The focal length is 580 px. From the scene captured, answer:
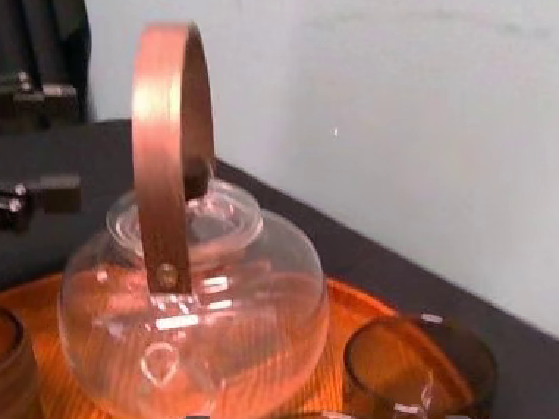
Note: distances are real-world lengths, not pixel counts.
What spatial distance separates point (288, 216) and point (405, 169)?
0.421 feet

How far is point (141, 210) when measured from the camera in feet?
0.740

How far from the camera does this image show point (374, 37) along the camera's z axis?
43.4 cm

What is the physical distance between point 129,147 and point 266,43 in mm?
241

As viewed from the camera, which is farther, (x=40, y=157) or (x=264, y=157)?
(x=40, y=157)

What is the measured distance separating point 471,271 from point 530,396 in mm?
120

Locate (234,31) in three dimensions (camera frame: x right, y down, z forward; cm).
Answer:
(-4.4, -17.4, 58.6)

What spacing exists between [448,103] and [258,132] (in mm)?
242

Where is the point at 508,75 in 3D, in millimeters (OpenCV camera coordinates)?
(138, -81, 350)

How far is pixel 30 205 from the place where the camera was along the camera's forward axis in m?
0.279

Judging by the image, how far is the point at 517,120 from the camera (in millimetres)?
351

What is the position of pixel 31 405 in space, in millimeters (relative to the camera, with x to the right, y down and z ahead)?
(-114, 90, 264)

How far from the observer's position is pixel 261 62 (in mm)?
560

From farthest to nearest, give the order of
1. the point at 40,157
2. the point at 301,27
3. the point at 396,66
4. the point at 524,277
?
the point at 40,157 → the point at 301,27 → the point at 396,66 → the point at 524,277

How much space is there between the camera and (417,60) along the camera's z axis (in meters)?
0.406

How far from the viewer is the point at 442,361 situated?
0.868ft

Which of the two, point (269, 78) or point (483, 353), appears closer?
point (483, 353)

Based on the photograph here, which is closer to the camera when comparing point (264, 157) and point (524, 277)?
point (524, 277)

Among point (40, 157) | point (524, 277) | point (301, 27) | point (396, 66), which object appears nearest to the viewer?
point (524, 277)

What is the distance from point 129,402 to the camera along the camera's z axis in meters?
0.257

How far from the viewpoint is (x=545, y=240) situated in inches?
13.86

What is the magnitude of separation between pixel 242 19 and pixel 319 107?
0.133 meters

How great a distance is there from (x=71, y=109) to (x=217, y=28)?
299 mm
